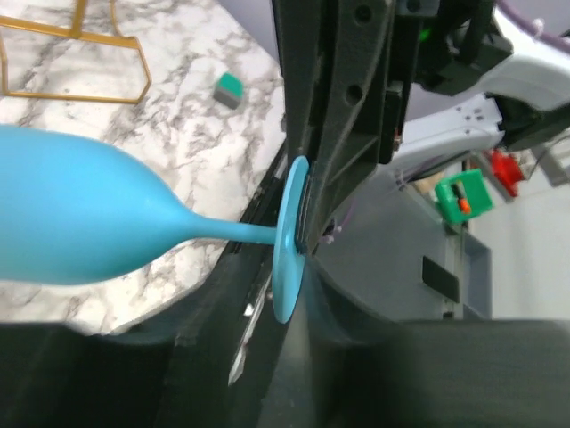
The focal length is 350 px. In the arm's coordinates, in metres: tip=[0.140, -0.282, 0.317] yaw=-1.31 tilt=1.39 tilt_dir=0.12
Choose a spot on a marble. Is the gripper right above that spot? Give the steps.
Marble: pixel (212, 152)
Where the gripper would land: (104, 340)
Offset right in the picture ≈ 0.092 m
Offset up in the picture ≈ 0.282 m
Picture right, in the arm's axes = (cos(yaw), sin(yaw)) = (cos(-1.31), sin(-1.31)) = (0.258, -0.966)
Picture up, in the arm's axes = (-sin(yaw), cos(yaw)) = (0.966, 0.258)
Move = offset right × picture right + offset up × picture up = 0.092 × (0.258, -0.966) + 0.282 × (0.966, 0.258) = (0.296, -0.016) m
New position = tip + move = (0.140, -0.282) + (0.296, -0.016) = (0.436, -0.298) m
Length of the move = √(0.296² + (-0.016)²) = 0.296 m
Lined up (within 0.02 m)? 0.296 ≥ 0.02, so no
